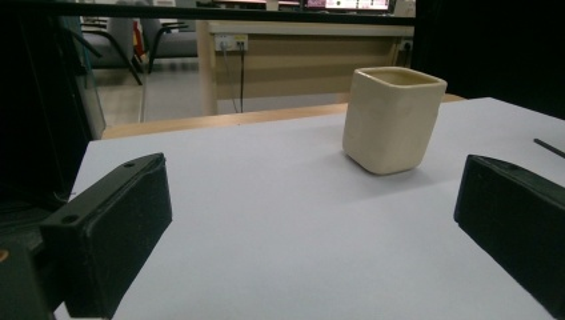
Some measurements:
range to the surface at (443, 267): 23 cm.
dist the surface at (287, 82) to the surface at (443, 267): 165 cm.
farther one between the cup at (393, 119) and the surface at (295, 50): The surface at (295, 50).
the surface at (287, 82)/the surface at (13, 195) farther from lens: The surface at (287, 82).
